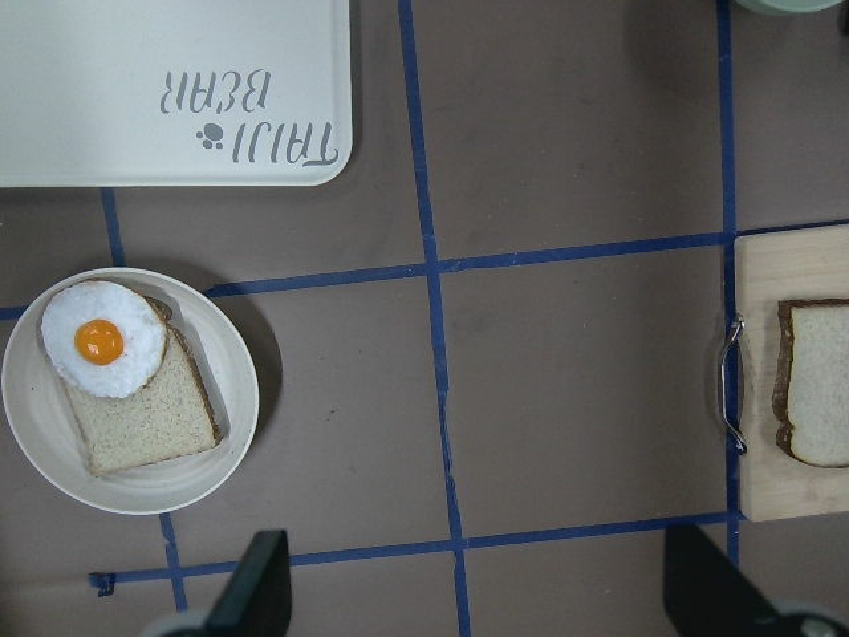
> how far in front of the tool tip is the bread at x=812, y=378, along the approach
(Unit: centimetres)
31.9 centimetres along the approach axis.
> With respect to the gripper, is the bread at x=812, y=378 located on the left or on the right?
Looks like right.
